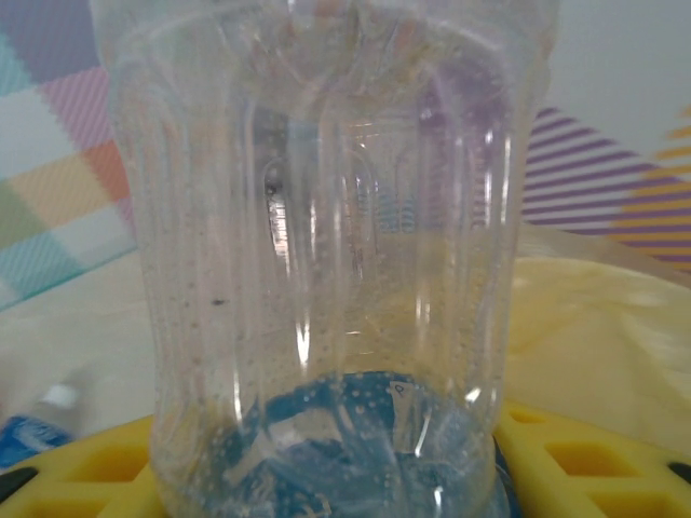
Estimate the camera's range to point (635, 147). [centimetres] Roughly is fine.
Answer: ~22 centimetres.
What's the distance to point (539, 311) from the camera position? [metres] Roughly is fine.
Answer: ~0.24 metres.
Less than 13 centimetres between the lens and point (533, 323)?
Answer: No.
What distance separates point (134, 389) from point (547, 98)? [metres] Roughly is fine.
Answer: ~0.51 metres.
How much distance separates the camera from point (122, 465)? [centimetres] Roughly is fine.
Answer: ~7 centimetres.
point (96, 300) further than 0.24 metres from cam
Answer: Yes.
